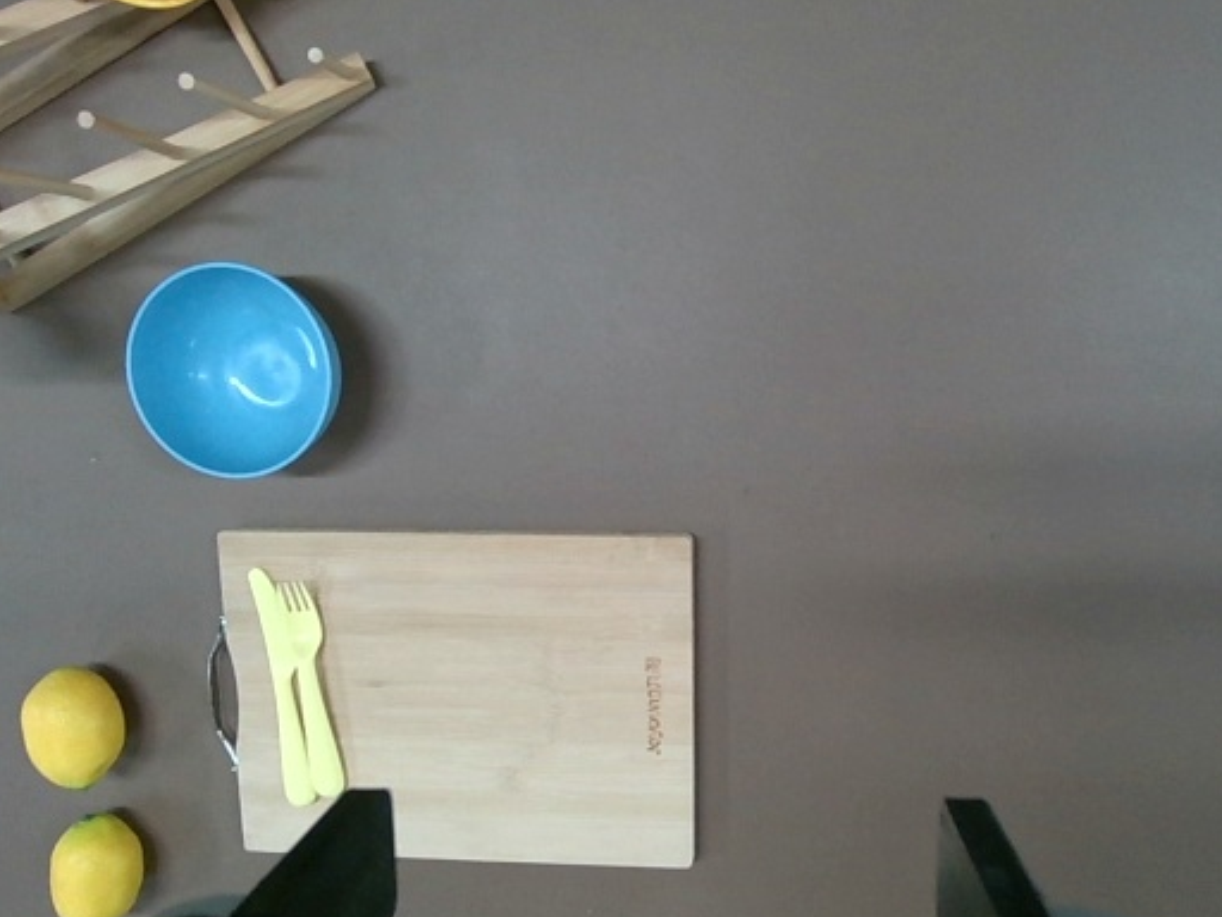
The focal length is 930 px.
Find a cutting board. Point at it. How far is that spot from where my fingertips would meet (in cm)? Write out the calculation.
Where the fingertips would meet: pixel (667, 849), depth ≈ 16.4 cm
Cutting board: pixel (504, 669), depth ≈ 64.1 cm
Ahead = object depth - fingertip depth = 64.1 - 16.4 = 47.7 cm
Right of the fingertips ≈ -14.3 cm
Down from the fingertips ≈ 5.6 cm
Total distance = √(ahead² + right² + down²) = √(47.7² + (-14.3)² + 5.6²) = 50.1 cm
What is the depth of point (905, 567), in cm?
62.9
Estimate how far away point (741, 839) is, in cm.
66.3
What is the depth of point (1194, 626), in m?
0.625
